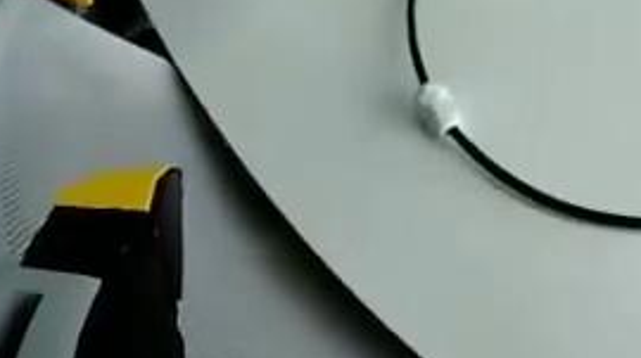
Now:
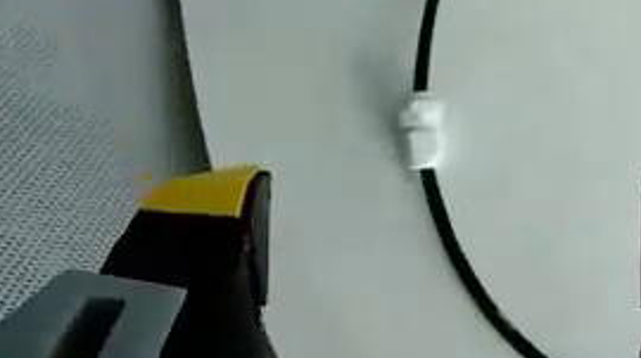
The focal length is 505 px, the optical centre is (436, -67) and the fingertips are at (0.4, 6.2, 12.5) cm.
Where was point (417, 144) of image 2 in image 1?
[438, 116]
